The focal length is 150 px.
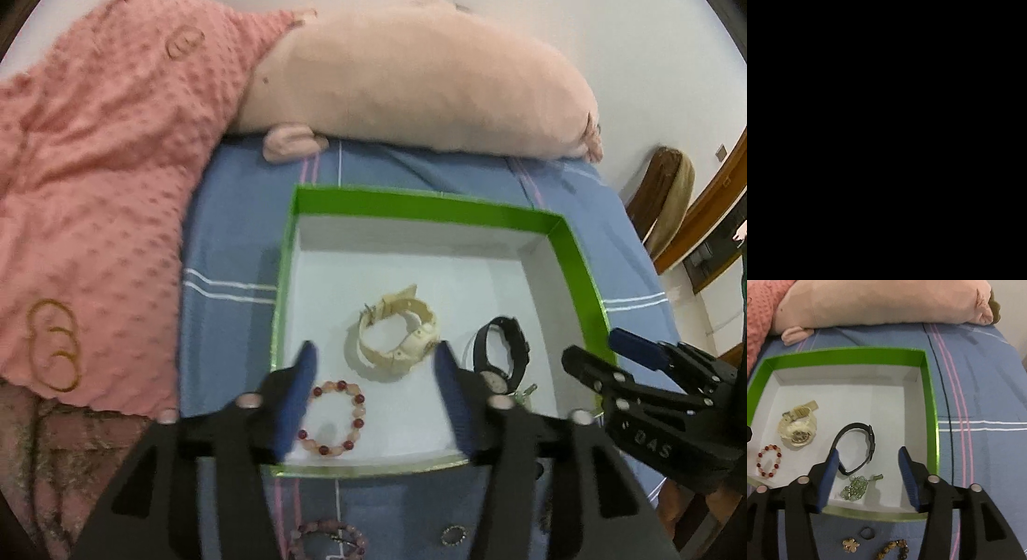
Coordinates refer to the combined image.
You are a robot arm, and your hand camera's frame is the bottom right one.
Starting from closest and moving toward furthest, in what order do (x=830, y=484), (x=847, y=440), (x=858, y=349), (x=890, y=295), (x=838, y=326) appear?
(x=830, y=484), (x=858, y=349), (x=847, y=440), (x=890, y=295), (x=838, y=326)

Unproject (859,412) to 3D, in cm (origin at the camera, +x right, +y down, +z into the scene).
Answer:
(-4.3, -1.2, 22.9)

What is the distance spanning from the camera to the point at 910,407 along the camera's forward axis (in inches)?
9.17

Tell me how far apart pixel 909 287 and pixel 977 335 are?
247mm

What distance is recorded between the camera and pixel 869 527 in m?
0.166

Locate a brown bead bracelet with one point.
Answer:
(891, 554)

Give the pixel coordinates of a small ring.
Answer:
(867, 533)

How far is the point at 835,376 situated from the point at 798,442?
0.415 ft

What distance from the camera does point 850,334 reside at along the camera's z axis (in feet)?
0.988

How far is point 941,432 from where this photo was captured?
0.222m

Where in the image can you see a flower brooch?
(851,544)

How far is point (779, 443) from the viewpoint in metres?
0.203

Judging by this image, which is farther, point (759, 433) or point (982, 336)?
point (982, 336)

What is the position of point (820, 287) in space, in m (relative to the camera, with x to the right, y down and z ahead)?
(-0.144, -0.307, 0.221)

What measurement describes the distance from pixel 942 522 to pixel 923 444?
0.135 meters

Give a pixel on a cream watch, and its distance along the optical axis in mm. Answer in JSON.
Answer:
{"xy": [799, 429], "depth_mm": 175}

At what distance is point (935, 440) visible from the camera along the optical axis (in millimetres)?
142

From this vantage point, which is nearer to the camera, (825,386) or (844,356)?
(844,356)

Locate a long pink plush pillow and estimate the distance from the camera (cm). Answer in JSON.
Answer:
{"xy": [884, 295], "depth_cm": 23.4}

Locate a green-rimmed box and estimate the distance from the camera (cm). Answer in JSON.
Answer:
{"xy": [930, 400], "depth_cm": 16.6}

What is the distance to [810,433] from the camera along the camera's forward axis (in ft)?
0.629

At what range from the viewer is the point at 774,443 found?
0.202 meters

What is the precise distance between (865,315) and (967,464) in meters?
0.356
